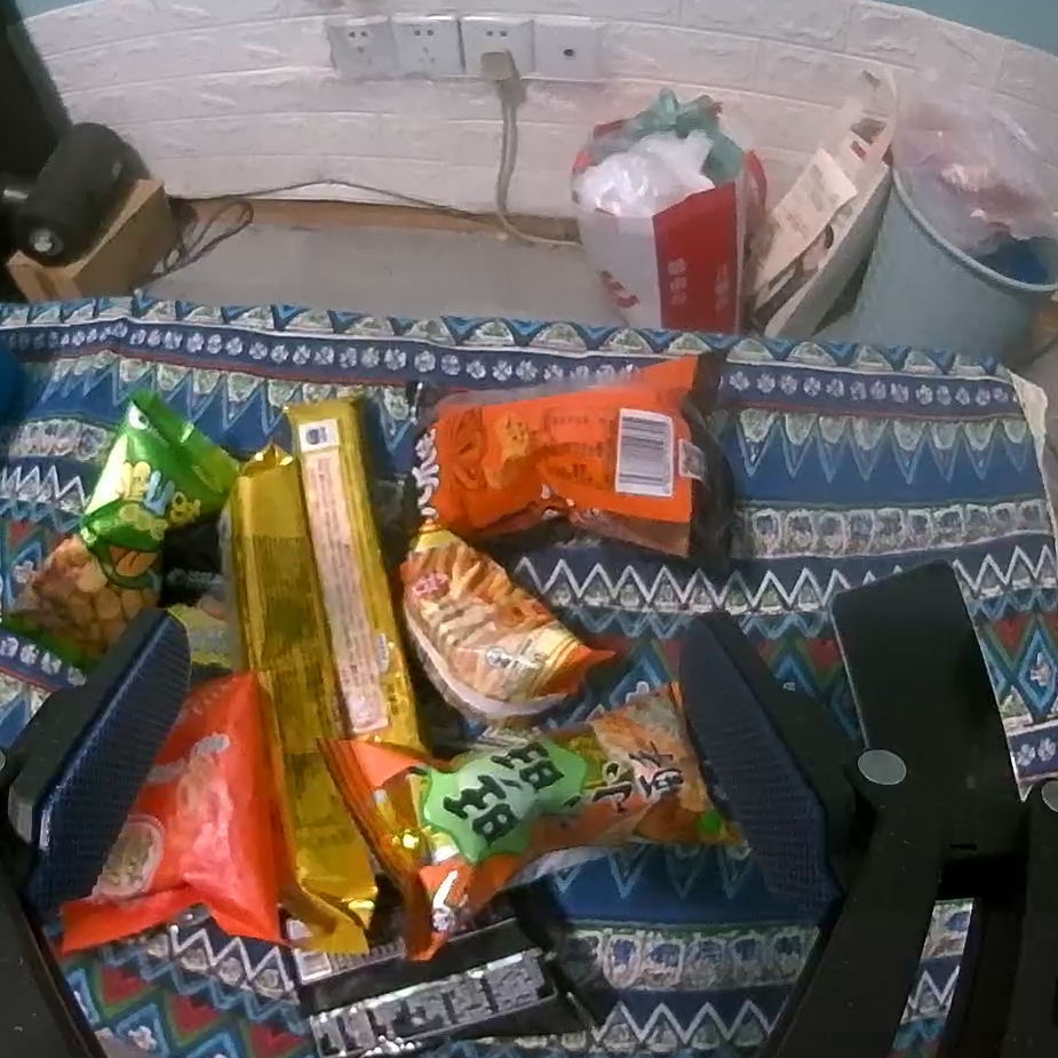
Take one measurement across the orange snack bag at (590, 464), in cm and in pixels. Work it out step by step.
Real size ≈ 11.8 cm
Edges: (417, 482), (703, 454)
Size in pixels = sqrt((703 - 417)^2 + (482 - 454)^2) = 287 px
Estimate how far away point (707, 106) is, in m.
0.66
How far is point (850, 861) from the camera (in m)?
0.06
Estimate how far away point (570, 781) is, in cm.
21.2
